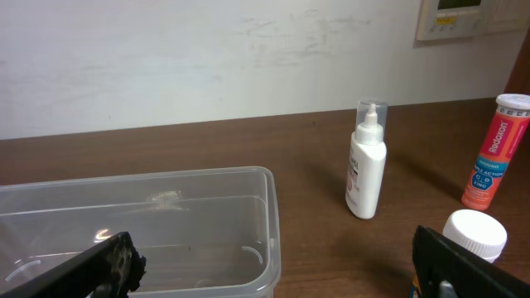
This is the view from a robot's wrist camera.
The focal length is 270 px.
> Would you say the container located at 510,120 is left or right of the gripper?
right
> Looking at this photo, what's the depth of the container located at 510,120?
10.4 in
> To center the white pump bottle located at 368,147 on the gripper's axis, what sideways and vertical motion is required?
right: 4.3 in, then down: 1.8 in
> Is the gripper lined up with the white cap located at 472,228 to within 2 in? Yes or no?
no
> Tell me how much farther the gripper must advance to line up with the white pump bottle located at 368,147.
7.3 in
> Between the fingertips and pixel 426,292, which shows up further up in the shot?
the fingertips
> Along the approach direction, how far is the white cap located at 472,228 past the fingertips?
2.4 in
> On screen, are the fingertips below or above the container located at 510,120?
below
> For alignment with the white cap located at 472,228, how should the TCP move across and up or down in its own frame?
right: 5.2 in, then down: 1.7 in
